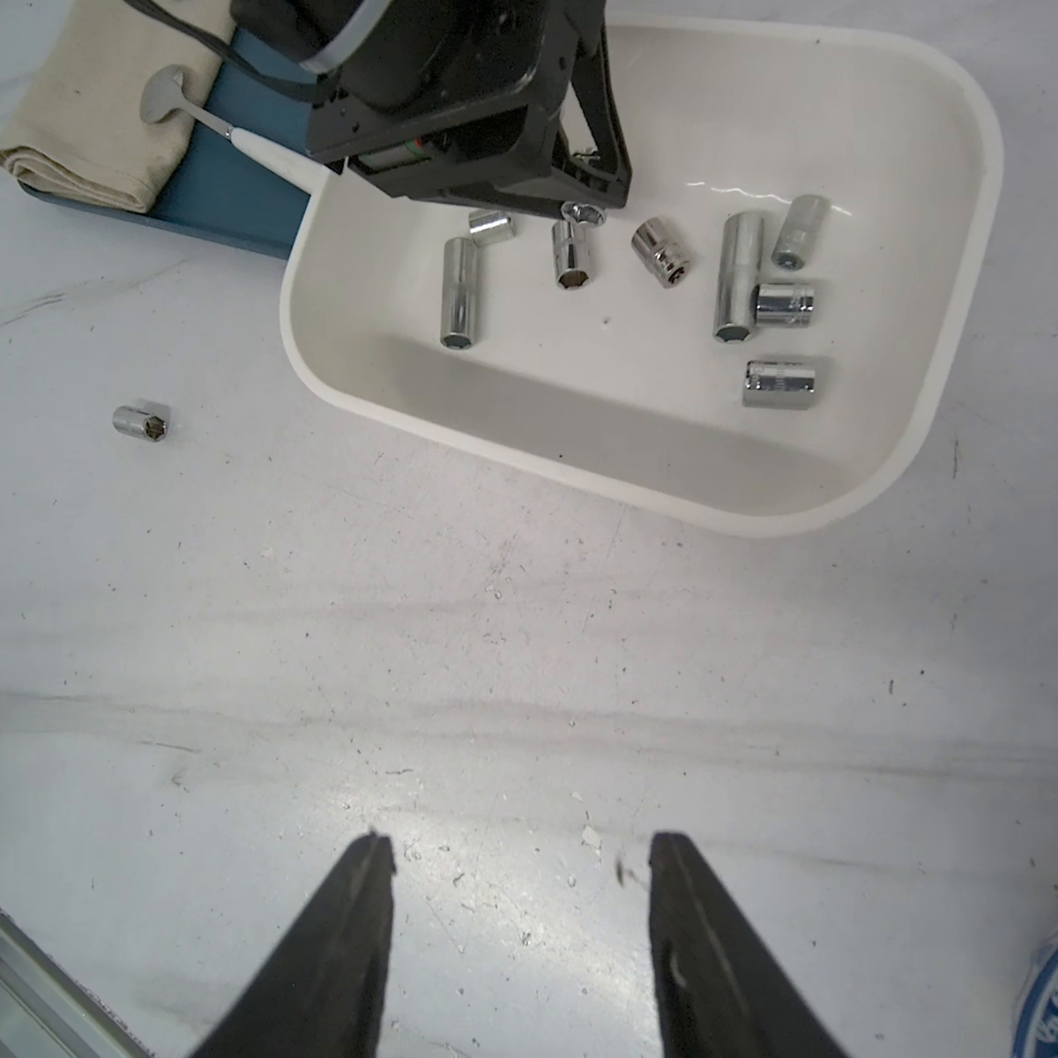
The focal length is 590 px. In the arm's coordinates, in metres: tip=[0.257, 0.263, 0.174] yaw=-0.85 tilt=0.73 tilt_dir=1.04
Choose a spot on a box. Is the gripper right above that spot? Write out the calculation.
Box: at (705, 513)
Spot straight below the gripper: (630, 748)
Offset right in the picture ≈ 0.033 m
Offset up in the picture ≈ 0.075 m
Picture right, in the arm's axes = (cos(yaw), sin(yaw)) = (cos(-0.85), sin(-0.85)) = (0.660, -0.751)
Picture up, in the arm's axes = (-sin(yaw), cos(yaw)) = (0.751, 0.660)
Move = offset right × picture right + offset up × picture up = 0.033 × (0.660, -0.751) + 0.075 × (0.751, 0.660) = (0.078, 0.025) m
Goal = tip + move = (0.257, 0.263) + (0.078, 0.025) = (0.335, 0.288) m
Length of the move = √(0.078² + 0.025²) = 0.082 m
Lined up (within 0.02 m)? 0.082 ≥ 0.02, so no
